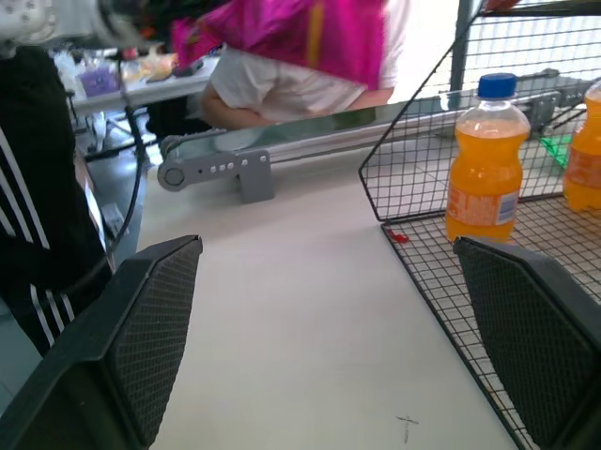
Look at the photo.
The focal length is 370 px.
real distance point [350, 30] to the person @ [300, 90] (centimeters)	16.5
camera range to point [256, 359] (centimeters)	28.2
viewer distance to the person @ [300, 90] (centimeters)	85.9
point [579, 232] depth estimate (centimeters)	36.6
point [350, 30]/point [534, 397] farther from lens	point [350, 30]
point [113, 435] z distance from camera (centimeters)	6.0
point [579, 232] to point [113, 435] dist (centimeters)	43.8
